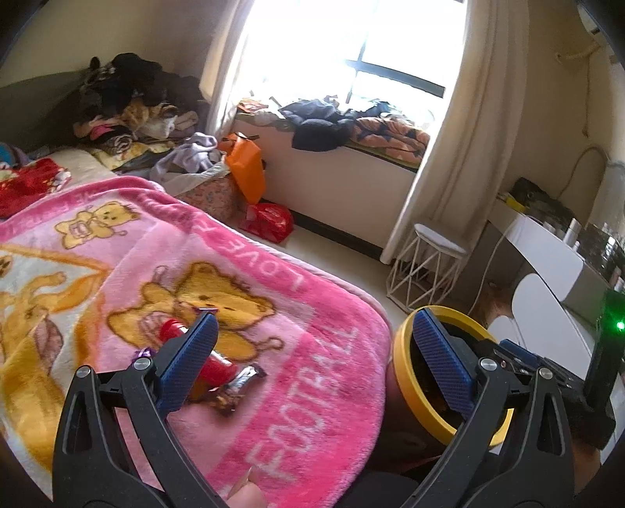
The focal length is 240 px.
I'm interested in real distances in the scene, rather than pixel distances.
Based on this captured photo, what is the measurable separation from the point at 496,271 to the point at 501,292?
0.232 m

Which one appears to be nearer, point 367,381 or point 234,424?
point 234,424

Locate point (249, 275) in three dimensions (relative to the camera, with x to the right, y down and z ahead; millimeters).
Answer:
(-101, 42, 369)

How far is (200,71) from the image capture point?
1435 mm

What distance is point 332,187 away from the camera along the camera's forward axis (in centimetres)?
152.7

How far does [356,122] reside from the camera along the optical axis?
131.8 cm

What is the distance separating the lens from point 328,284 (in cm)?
40.3

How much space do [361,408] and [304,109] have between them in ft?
5.471

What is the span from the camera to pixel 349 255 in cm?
156.4

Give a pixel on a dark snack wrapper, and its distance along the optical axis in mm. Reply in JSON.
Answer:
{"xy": [238, 387], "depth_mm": 196}

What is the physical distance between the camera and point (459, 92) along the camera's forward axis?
855 millimetres

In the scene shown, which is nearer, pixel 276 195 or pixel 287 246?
pixel 287 246

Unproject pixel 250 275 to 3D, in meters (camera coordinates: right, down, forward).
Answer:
(-0.098, 0.042, 0.371)

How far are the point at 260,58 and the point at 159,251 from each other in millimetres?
2045

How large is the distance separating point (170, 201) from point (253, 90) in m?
1.828

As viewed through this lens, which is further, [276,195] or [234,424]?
[276,195]

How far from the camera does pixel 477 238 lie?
1.173m

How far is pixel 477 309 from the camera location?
1.060 m
